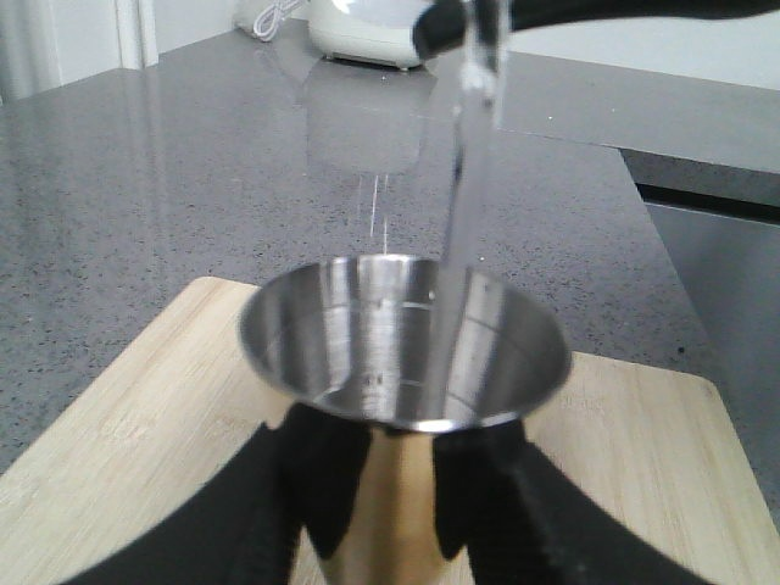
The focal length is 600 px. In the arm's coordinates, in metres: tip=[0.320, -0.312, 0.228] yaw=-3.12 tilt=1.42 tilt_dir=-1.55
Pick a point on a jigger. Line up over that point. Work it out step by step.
Jigger: at (407, 346)
Going straight down, the gripper lands at: (388, 438)
Error right in the image ≈ 0.002 m
Error up in the image ≈ 0.003 m
Image right, in the arm's axes = (cos(yaw), sin(yaw)) = (cos(-3.12), sin(-3.12)) = (-1.000, -0.022)
Image up, in the arm's axes = (-sin(yaw), cos(yaw)) = (0.022, -1.000)
Move = error right * image right + error up * image up = 0.002 * (-1.000, -0.022) + 0.003 * (0.022, -1.000) = (-0.002, -0.003) m
Goal = tip + move = (0.320, -0.312) + (-0.002, -0.003) = (0.318, -0.315) m
Distance to move = sqrt((-0.002)^2 + (-0.003)^2) = 0.004 m
Lined up before moving (within 0.02 m)? 0.004 < 0.02, so yes
